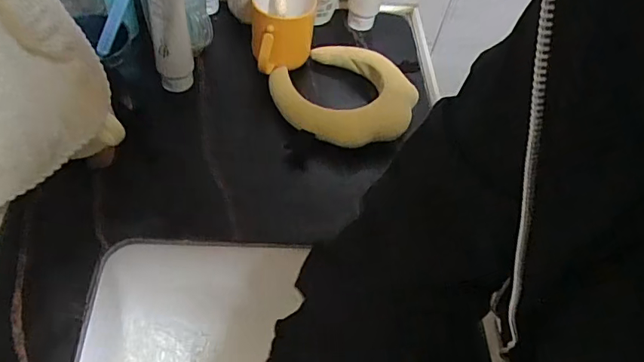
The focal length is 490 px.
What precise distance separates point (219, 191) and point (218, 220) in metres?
0.033

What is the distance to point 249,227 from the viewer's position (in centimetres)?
56.1

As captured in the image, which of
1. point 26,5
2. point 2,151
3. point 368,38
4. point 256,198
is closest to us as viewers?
point 26,5

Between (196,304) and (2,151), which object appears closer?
(2,151)

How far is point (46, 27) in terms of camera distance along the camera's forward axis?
37.8 cm

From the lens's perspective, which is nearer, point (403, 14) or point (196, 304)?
point (196, 304)

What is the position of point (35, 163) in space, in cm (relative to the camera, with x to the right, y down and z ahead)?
(-25.6, -1.6, 42.9)

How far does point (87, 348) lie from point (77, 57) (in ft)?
1.020

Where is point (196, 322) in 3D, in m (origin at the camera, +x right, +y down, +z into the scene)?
(-0.146, 0.164, 0.574)

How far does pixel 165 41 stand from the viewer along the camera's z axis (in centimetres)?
57.4

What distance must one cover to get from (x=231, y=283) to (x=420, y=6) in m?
0.523

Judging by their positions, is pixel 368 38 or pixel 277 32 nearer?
pixel 277 32

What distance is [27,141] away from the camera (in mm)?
409

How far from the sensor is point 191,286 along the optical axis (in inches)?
22.48

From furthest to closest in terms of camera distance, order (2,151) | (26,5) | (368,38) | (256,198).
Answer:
(368,38) > (256,198) > (2,151) > (26,5)

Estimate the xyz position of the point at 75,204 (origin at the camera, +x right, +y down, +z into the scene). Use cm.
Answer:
(-28.1, 2.6, 55.1)

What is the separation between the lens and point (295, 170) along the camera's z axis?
0.581m

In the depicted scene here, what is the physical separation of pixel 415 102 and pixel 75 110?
0.397 m

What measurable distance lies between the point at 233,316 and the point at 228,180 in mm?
161

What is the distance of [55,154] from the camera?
17.64 inches

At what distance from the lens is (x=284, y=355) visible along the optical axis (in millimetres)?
411

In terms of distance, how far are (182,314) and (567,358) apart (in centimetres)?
40.4

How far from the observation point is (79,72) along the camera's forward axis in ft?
1.431
